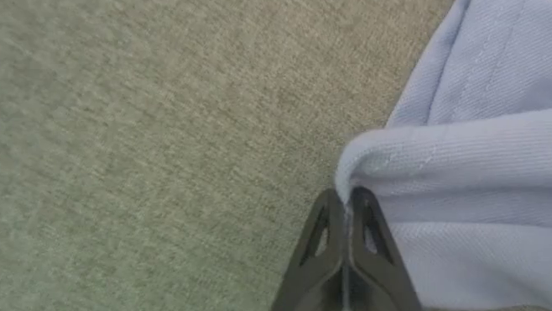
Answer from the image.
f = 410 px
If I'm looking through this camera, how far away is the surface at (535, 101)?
12.4 cm.

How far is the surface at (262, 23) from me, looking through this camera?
12.0 cm.

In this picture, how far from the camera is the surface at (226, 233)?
11.8 cm.

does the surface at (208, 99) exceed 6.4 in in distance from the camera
No.

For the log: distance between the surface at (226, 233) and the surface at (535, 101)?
10.7 cm.

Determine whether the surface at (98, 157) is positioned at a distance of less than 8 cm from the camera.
No.

